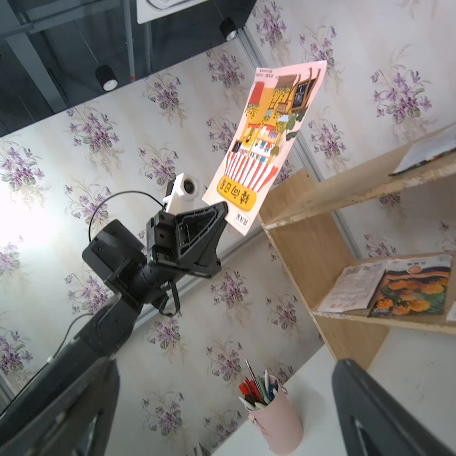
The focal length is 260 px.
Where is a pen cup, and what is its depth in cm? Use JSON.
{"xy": [277, 421], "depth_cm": 55.2}
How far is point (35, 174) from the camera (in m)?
0.647
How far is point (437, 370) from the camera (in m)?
0.540
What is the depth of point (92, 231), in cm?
68.3
